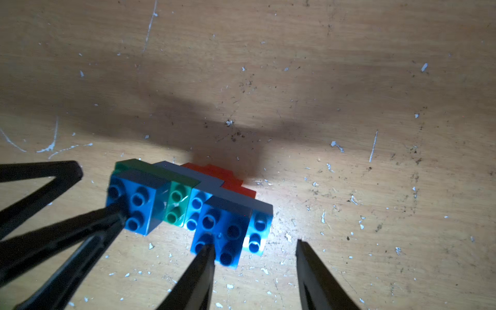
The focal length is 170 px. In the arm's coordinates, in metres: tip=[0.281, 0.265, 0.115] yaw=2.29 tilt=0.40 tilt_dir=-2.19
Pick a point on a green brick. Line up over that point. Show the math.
Green brick: pixel (176, 207)
Spot straight below the gripper: (253, 235)
Offset right in the picture ~ -0.054 m
Offset up in the picture ~ 0.014 m
Picture right, in the arm's axes = (cos(yaw), sin(yaw)) = (cos(2.29), sin(2.29)) = (-0.659, 0.752)
Picture up, in the arm's axes = (-sin(yaw), cos(yaw)) = (-0.752, -0.659)
Move = offset right * picture right + offset up * picture up = -0.054 * (-0.659, 0.752) + 0.014 * (-0.752, -0.659) = (0.025, -0.050) m
Goal = tip + move = (0.281, 0.265) + (0.025, -0.050) = (0.306, 0.215) m
Length of the move = sqrt(0.025**2 + (-0.050)**2) = 0.056 m
Lined up already (within 0.02 m)? 0.056 >= 0.02, so no
